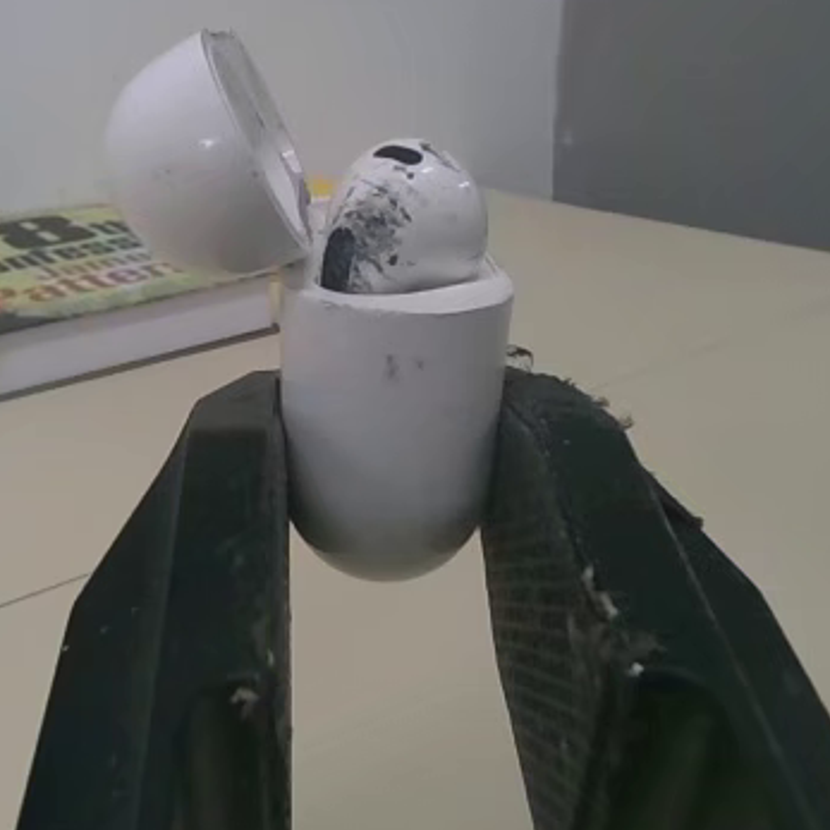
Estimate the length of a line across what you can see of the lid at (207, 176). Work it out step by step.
Actual size ~ 1.9 cm
Edges: (151, 64), (255, 272)
Size in pixels = sqrt((255 - 151)**2 + (272 - 64)**2) = 233 px
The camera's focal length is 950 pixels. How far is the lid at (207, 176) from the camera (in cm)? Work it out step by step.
Depth = focal length * actual size / size in pixels = 950 * 1.9 / 233 = 7.7 cm
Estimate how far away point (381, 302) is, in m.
0.08
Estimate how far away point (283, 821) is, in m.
0.06
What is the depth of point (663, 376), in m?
0.43
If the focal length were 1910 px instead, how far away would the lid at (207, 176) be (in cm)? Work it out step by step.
Depth = focal length * actual size / size in pixels = 1910 * 1.9 / 233 = 15.6 cm
